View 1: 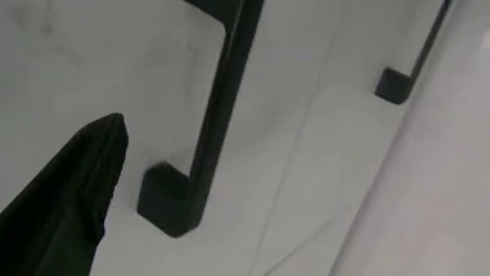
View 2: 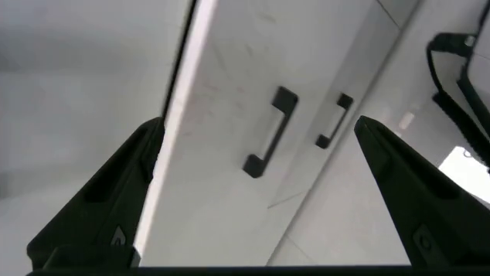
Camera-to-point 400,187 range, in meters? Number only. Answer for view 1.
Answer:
0.537
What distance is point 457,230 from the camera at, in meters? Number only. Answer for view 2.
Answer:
0.069
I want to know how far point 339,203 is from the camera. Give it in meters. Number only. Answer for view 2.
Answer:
0.611
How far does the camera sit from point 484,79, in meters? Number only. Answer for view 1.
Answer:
0.462
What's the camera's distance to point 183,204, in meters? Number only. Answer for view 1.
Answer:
0.181
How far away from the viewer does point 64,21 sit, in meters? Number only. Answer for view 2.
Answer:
0.133
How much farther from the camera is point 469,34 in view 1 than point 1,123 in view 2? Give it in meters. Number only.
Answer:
0.320
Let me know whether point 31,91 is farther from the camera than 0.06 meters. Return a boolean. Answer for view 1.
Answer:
True
